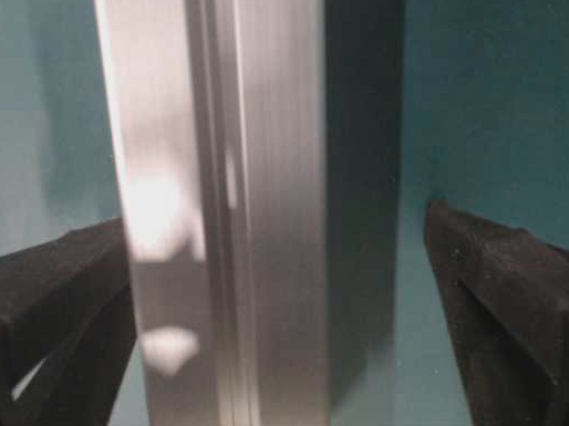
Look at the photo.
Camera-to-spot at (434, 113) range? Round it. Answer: About 16 cm
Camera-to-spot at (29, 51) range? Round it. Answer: About 15 cm
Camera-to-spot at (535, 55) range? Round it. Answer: About 15 cm
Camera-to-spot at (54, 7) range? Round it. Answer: About 14 cm
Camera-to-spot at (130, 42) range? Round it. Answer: About 9 cm
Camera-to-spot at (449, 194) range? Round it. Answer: About 16 cm
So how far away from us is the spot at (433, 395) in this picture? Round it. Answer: About 19 cm
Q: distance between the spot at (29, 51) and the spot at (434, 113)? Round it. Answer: About 9 cm
